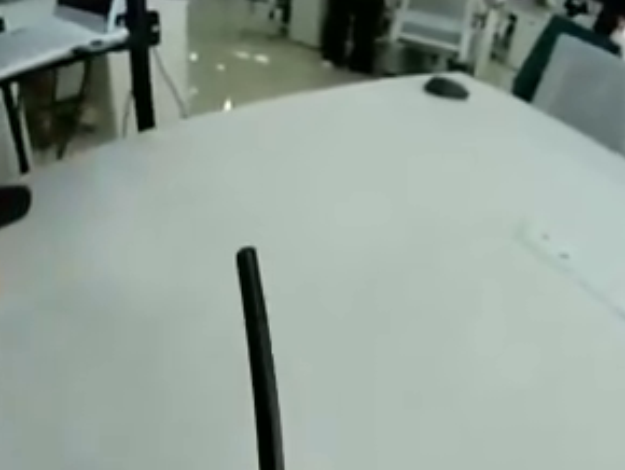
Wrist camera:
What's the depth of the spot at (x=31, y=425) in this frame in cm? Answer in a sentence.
It's about 24.1 centimetres away.
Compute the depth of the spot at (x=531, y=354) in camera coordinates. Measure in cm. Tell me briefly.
Close to 35.2 centimetres.
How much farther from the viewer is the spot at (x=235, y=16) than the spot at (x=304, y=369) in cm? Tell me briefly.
Roughly 414.0 centimetres.
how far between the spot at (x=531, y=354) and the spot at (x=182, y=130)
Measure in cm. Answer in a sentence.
My estimate is 51.9 centimetres.
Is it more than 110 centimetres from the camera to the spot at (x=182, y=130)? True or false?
False.
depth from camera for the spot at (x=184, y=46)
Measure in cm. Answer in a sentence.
It's about 192.4 centimetres away.
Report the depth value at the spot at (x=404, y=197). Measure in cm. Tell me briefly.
Depth: 52.9 centimetres.
